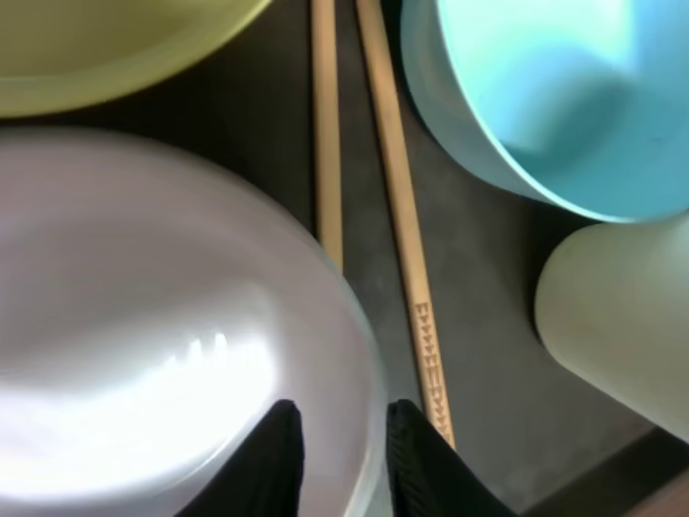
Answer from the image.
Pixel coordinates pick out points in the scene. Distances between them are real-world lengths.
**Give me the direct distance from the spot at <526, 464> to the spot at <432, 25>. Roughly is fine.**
Just about 0.16 m.

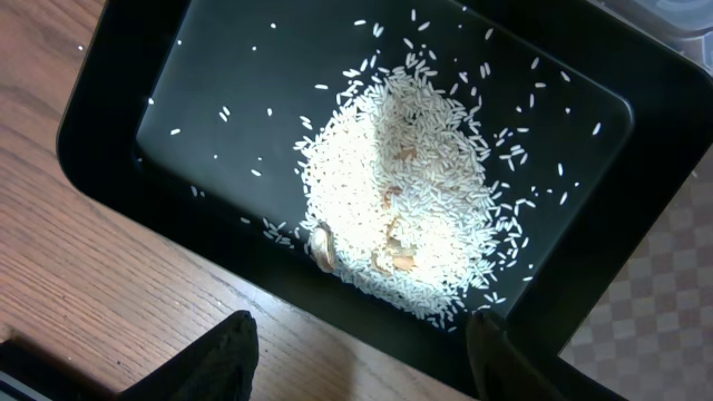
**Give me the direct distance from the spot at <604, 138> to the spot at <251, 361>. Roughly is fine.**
Just about 0.21 m.

